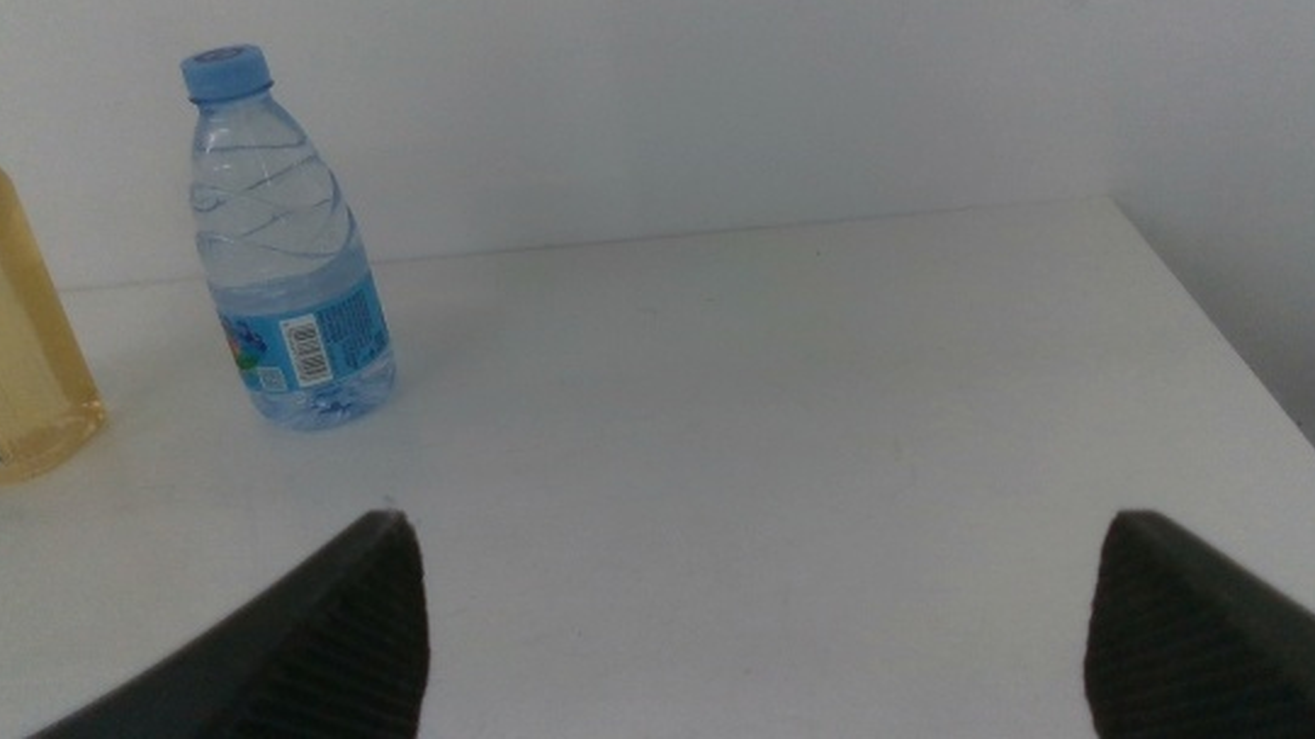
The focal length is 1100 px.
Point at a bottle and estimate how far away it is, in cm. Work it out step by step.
Pixel: (280, 249)
Endpoints: (219, 50), (335, 423)
Apparent span = sqrt((335 - 219)^2 + (423 - 50)^2) = 391 px
Physical span: about 16.7 cm
Distance from the camera = focal length * physical span / apparent span = 1100 * 16.7 / 391 = 47.0 cm
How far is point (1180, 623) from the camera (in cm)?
9.8
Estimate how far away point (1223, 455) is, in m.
0.422
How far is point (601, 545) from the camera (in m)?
0.407
